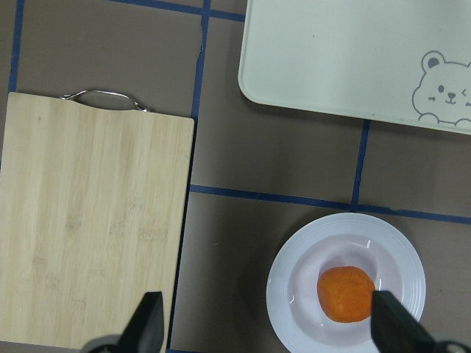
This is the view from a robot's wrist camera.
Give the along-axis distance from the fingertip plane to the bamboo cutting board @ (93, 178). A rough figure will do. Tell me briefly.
Something like 0.30 m.
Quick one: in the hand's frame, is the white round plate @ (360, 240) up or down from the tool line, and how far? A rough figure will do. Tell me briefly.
Move 0.07 m down.
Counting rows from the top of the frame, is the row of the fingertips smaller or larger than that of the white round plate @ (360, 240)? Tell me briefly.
The row number is larger for the fingertips.
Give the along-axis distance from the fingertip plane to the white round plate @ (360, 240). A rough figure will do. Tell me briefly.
About 0.31 m.
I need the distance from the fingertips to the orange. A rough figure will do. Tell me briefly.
I'd put it at 0.31 m.
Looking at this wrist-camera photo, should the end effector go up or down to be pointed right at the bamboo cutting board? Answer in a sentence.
It has to go up to point at the bamboo cutting board.
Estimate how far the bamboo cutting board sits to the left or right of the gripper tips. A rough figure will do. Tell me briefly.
0.21 m left, roughly.
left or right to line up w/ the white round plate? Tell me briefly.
Right!
